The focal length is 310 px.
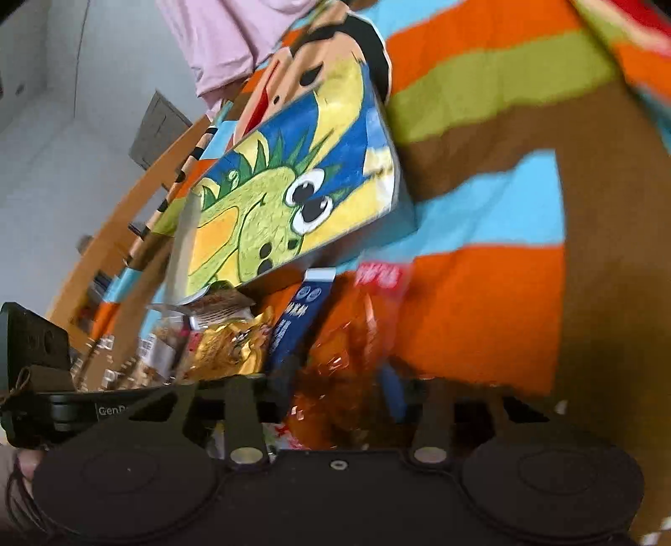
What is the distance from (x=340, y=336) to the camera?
147mm

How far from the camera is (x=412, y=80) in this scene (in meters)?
0.259

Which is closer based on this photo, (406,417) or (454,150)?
(406,417)

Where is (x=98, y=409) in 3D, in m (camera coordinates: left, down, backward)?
(0.114, 0.057, -0.107)

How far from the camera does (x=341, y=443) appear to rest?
123mm

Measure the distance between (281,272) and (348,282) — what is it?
0.064m

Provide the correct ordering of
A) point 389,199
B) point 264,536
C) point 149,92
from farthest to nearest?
point 149,92
point 389,199
point 264,536

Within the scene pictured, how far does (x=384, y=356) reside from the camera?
13.4 cm

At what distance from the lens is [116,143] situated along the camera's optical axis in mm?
1705

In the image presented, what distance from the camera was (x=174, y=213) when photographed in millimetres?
476

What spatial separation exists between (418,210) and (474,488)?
206 mm

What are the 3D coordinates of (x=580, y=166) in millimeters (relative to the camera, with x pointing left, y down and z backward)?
(-130, -66, -122)

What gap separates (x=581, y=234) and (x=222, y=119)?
0.720m

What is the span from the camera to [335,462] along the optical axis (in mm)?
54

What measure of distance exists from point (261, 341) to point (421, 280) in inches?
4.36

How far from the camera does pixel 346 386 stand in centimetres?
12.8

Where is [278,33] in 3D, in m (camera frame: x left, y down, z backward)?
(0.137, -0.572, -0.519)

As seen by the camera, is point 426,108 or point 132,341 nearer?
point 426,108

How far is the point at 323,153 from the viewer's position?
32.7cm

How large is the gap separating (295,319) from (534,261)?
0.151 metres

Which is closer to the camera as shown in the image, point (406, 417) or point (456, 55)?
point (406, 417)

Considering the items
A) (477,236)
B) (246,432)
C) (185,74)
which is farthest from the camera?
(185,74)

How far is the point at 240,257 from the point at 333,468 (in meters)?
0.333
